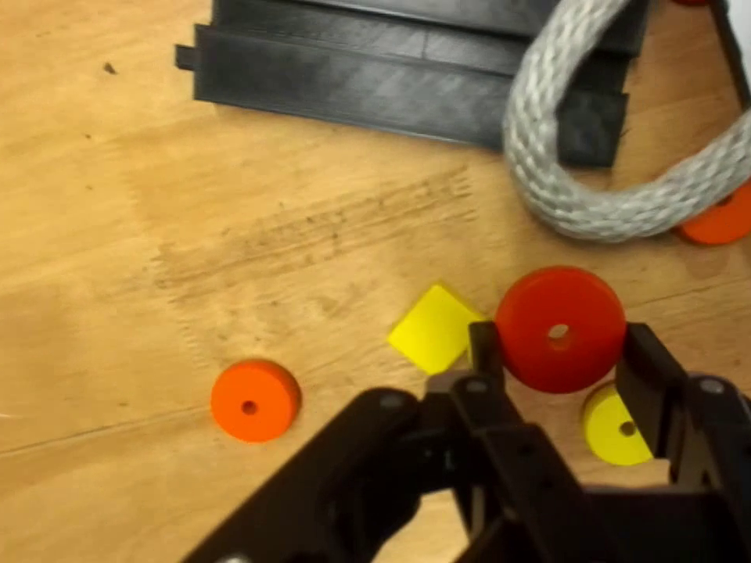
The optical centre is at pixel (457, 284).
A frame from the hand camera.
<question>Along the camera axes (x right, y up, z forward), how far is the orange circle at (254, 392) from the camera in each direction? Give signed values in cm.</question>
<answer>(-8.5, -4.5, 24.1)</answer>
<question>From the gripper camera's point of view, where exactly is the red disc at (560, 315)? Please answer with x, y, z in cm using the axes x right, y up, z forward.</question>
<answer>(2.9, -0.8, 15.9)</answer>
